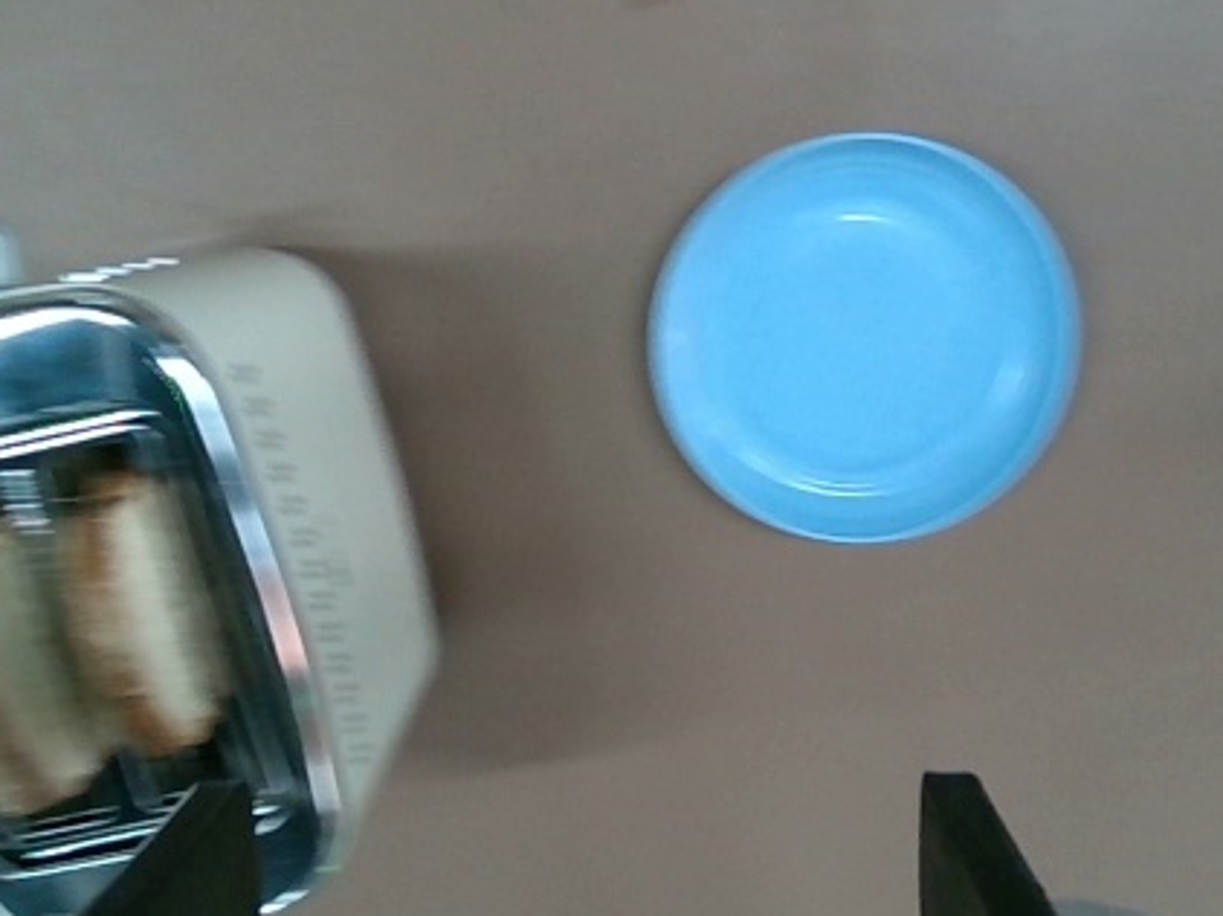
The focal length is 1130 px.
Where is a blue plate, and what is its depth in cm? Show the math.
Pixel: (867, 305)
Opposite edges: (650, 337), (1076, 337)
Span in the image = 1076 - 650 = 426 px
Actual span ~ 20.4 cm
Depth = focal length * actual span / span in the image = 1130 * 20.4 / 426 = 54.1 cm
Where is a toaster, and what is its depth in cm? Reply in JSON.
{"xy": [210, 378], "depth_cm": 38.8}
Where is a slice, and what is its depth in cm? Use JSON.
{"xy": [15, 729], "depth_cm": 36.5}
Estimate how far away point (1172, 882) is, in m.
0.62
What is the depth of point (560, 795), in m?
0.61
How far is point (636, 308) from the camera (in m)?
0.56
